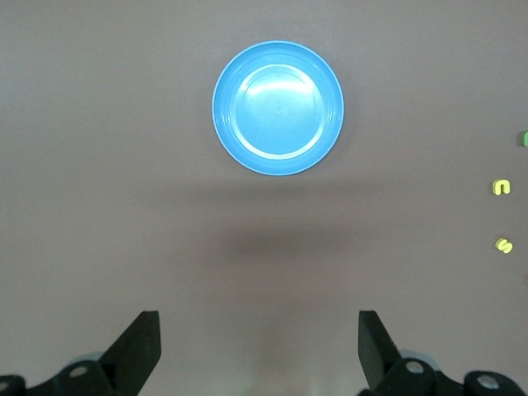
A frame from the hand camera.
Report the depth value at the blue plate seen at column 277, row 95. Answer in cm. Round it.
Answer:
52 centimetres
Could you tell me the side and height adjustment to line the gripper up with the blue plate seen at column 277, row 95 in cm? Round it.
Answer:
right by 0 centimetres; up by 18 centimetres
